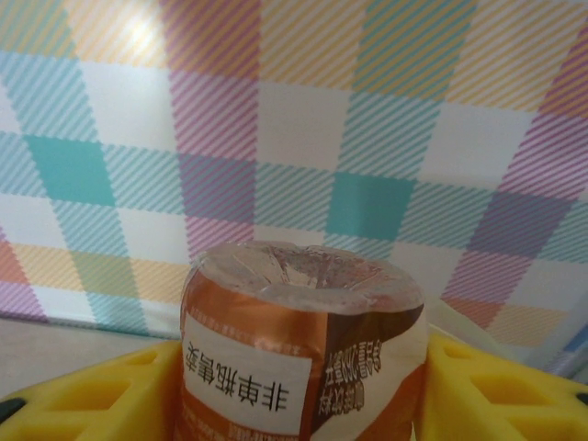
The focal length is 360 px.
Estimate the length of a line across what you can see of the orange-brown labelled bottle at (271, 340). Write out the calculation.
Physical size ~ 5.1 cm
Endpoints: (181, 340), (427, 340)
Size in pixels = 427 - 181 = 246 px
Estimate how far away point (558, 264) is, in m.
0.445
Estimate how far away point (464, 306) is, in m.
0.505
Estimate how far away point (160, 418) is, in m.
0.075
